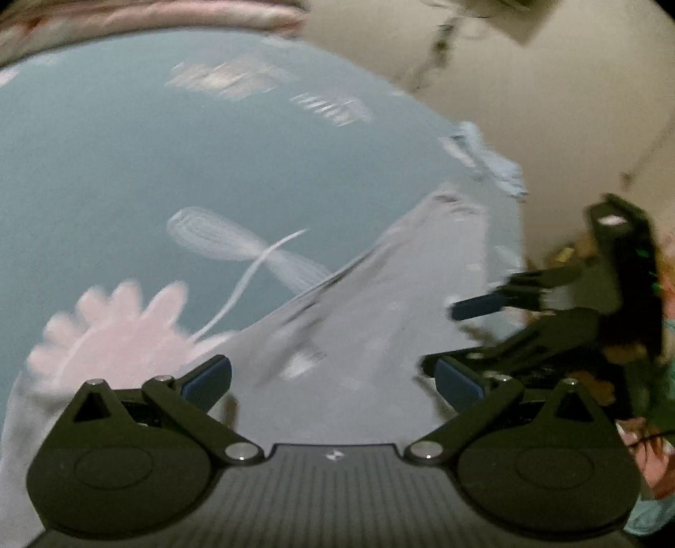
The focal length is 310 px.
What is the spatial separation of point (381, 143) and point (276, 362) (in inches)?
16.68

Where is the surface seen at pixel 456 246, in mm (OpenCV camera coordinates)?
(162, -51, 392)

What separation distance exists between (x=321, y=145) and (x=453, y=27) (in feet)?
4.517

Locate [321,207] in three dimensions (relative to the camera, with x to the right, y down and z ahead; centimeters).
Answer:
(-1.2, -7.8, 30.9)

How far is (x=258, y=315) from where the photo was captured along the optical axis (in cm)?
20.7

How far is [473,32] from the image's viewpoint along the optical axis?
102.5 centimetres

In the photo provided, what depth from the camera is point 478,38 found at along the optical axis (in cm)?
103.2

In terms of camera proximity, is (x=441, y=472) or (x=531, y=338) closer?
(x=441, y=472)

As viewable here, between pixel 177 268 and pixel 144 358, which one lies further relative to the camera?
pixel 177 268

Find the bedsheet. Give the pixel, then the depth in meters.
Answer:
[168, 168], 0.248 meters

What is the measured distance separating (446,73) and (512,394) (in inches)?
64.77

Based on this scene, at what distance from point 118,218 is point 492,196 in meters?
0.694

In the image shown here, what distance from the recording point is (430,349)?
10.24 inches

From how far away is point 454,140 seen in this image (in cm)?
76.3

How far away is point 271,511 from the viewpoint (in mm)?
43

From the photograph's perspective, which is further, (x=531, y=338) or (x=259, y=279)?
(x=259, y=279)

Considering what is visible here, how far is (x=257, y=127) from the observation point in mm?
354

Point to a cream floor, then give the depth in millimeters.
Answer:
[548, 126], 1129 millimeters

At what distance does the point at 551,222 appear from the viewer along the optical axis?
1.374 meters
